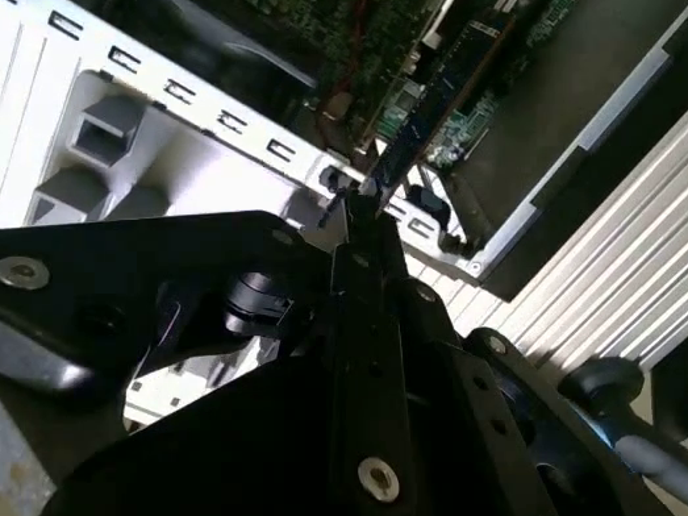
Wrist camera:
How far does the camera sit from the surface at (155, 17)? 0.201m
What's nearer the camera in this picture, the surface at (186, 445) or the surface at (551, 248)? the surface at (186, 445)
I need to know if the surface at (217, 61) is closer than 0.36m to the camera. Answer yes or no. yes
